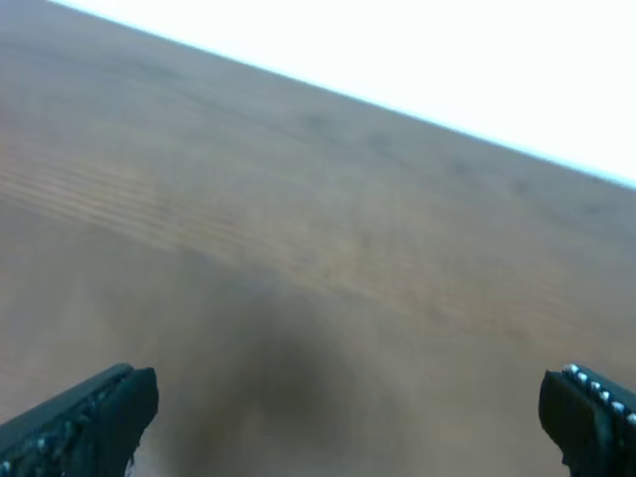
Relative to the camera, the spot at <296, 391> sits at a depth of 0.308 metres.
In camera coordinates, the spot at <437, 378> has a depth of 0.340 metres.
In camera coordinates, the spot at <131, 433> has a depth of 0.096 metres.
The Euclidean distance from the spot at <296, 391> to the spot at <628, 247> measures 0.481 metres.
